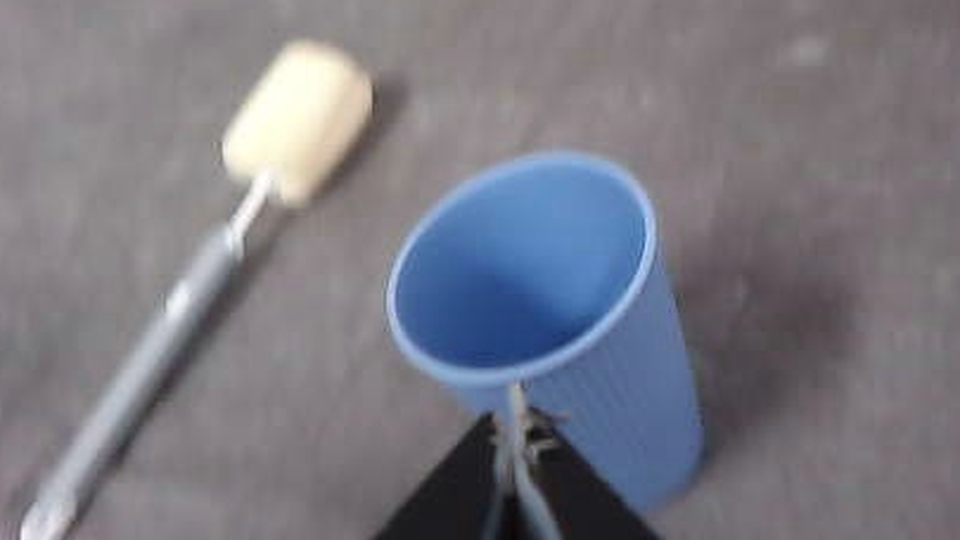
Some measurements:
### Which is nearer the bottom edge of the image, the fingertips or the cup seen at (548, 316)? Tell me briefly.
The fingertips are nearer the bottom of the image than the cup seen at (548, 316).

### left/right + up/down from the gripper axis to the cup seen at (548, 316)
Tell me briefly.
It's 1.3 cm to the right and 9.0 cm down.

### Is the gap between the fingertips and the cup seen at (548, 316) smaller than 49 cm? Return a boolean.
True

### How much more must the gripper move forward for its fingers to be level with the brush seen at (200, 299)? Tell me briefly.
Looks like 34.9 cm.

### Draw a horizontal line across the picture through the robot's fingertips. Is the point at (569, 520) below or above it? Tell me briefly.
The point at (569, 520) appears below the robot's fingertips in the picture.

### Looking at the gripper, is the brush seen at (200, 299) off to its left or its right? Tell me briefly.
Looks like left.

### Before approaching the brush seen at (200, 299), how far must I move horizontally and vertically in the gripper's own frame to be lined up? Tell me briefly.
Shift 14.9 cm to the left and 14.2 cm down.

